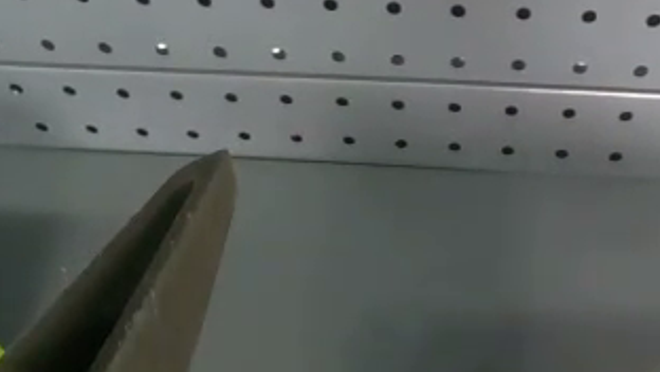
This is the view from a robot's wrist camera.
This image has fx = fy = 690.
Comparing how far the surface at column 493, row 13 and the surface at column 125, row 201 are from the camera, the nearer is the surface at column 493, row 13.
The surface at column 49, row 233 has a depth from the camera of 35.1 centimeters.
Relative to the camera, the surface at column 15, row 233 sits at a depth of 35.5 centimeters.
